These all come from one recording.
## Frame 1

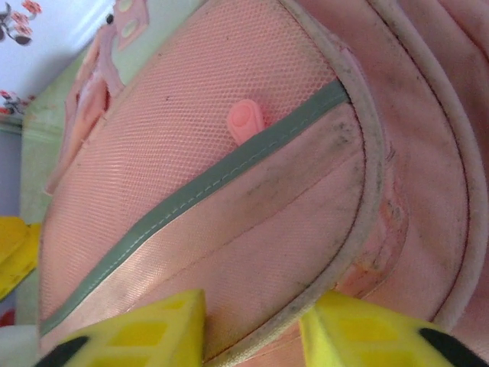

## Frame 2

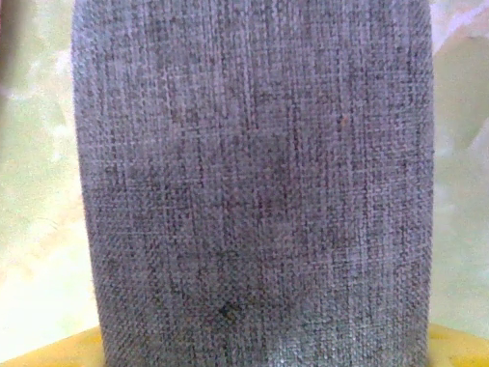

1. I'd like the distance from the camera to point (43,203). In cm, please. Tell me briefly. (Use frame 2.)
Somewhere near 15.6 cm.
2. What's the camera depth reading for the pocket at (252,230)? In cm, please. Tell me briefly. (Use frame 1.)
The depth is 9.9 cm.
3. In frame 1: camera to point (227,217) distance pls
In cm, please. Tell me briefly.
That's 10.3 cm.
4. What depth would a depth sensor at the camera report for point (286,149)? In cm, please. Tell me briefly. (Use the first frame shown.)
It's 9.7 cm away.
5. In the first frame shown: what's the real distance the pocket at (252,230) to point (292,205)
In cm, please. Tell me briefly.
roughly 1.6 cm
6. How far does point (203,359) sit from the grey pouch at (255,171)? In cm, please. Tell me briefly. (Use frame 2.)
Roughly 3.1 cm.
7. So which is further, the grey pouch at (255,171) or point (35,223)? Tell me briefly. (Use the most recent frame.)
Farther: point (35,223)
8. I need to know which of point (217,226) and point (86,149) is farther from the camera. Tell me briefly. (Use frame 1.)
Point (86,149) is further away.
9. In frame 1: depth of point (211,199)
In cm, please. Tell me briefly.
I'd say 10.9 cm.
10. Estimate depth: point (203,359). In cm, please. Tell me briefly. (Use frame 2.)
I'd estimate 6.0 cm.
